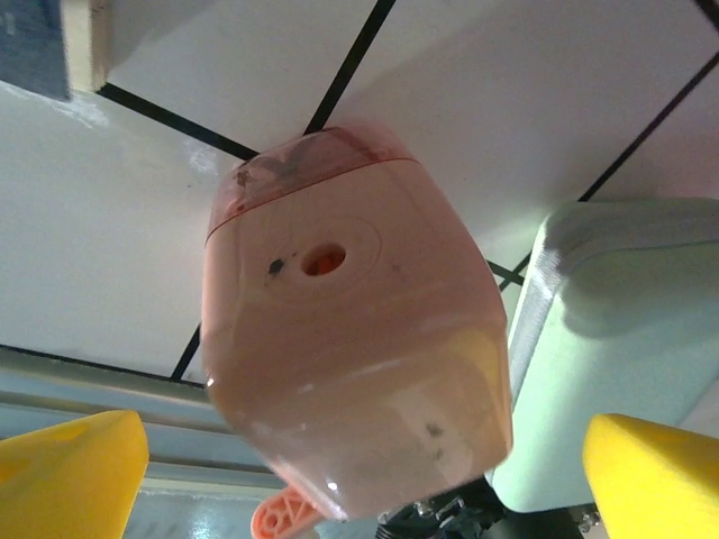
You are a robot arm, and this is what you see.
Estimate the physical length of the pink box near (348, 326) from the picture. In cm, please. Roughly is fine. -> About 9 centimeters, I think.
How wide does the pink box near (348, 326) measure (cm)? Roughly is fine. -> Around 5 centimeters across.
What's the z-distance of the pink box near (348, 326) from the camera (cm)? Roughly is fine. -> Somewhere near 7 centimeters.
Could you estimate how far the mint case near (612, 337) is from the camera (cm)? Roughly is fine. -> Close to 13 centimeters.
